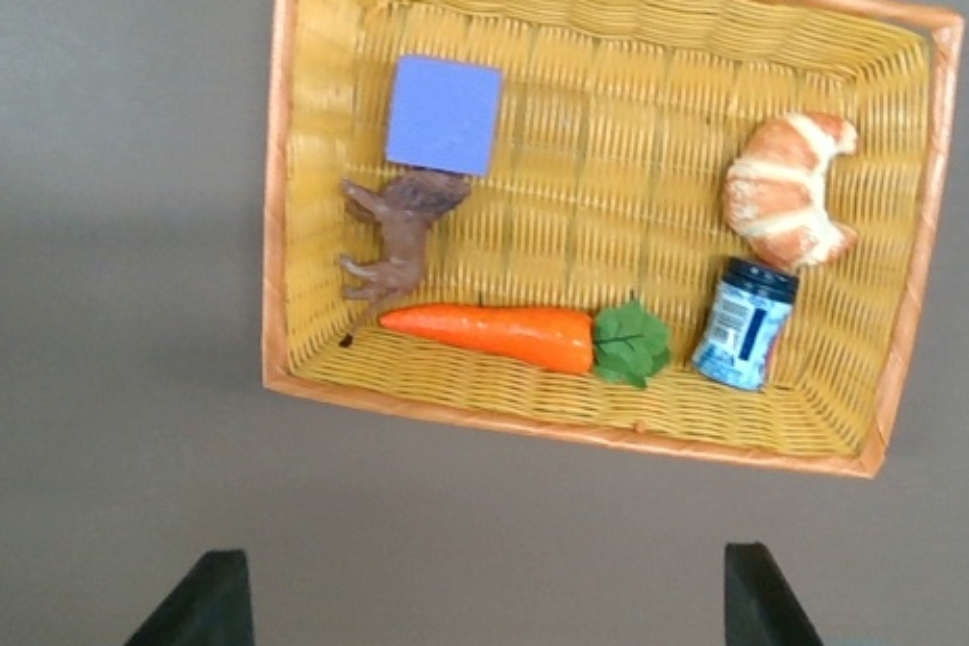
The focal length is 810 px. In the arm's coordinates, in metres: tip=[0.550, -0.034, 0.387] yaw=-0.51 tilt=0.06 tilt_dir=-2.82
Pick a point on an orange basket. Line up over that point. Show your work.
Orange basket: at (290, 178)
Going straight down, the gripper lands at: (545, 260)
Gap right in the image ≈ -0.150 m
Gap up in the image ≈ 0.061 m
Image right, in the arm's axes = (cos(yaw), sin(yaw)) = (cos(-0.51), sin(-0.51)) = (0.873, -0.488)
Image up, in the arm's axes = (-sin(yaw), cos(yaw)) = (0.488, 0.873)
Move = gap right × image right + gap up × image up = -0.150 × (0.873, -0.488) + 0.061 × (0.488, 0.873) = (-0.101, 0.126) m
Goal = tip + move = (0.550, -0.034) + (-0.101, 0.126) = (0.449, 0.092) m
Length of the move = √((-0.101)² + 0.126²) = 0.161 m
Lined up before moving (within 0.02 m)? 0.161 ≥ 0.02, so no
